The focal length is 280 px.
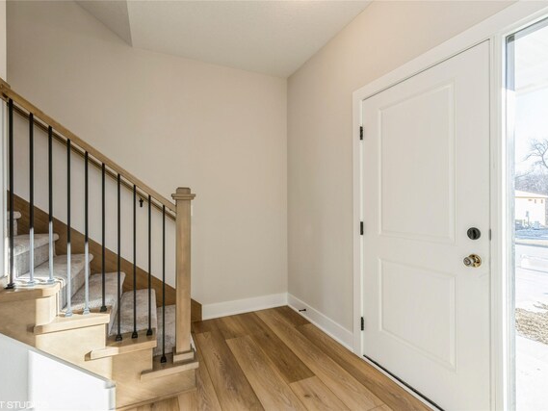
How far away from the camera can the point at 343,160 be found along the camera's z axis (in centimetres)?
225

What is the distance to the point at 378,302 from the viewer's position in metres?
1.92

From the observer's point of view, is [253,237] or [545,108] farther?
[253,237]

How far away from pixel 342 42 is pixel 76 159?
7.91 feet

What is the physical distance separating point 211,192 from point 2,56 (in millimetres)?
1674

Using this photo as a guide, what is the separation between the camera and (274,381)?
5.86ft

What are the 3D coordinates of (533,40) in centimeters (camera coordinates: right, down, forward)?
(113, -72, 118)

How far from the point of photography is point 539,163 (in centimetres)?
118

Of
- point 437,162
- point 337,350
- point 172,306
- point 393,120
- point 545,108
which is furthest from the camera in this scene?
point 172,306

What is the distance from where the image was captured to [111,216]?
2470 millimetres

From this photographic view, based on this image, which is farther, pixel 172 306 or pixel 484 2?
pixel 172 306

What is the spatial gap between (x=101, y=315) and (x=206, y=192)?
1.46 meters

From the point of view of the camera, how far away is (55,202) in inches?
90.2

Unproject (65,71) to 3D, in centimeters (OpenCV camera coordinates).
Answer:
(-173, -111, 233)

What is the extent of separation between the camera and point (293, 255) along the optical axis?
120 inches

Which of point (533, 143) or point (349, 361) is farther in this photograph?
point (349, 361)

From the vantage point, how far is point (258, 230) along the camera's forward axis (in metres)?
3.02

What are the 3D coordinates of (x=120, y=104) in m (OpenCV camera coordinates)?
(-1.36, -0.90, 2.50)

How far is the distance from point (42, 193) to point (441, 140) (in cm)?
288

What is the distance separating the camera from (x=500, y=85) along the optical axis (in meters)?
1.23

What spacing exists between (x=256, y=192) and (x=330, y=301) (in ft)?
4.42

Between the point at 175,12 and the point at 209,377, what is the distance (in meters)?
2.62

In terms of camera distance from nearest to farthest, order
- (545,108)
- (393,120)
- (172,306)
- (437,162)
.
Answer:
(545,108), (437,162), (393,120), (172,306)
